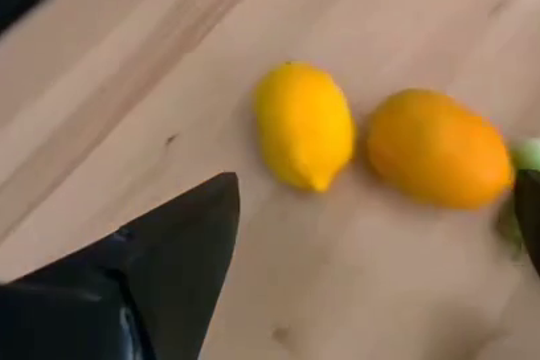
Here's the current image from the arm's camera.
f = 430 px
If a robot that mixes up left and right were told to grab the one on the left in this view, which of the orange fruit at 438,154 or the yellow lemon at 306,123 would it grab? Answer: the orange fruit
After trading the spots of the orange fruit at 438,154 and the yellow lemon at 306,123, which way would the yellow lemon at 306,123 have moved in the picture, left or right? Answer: right
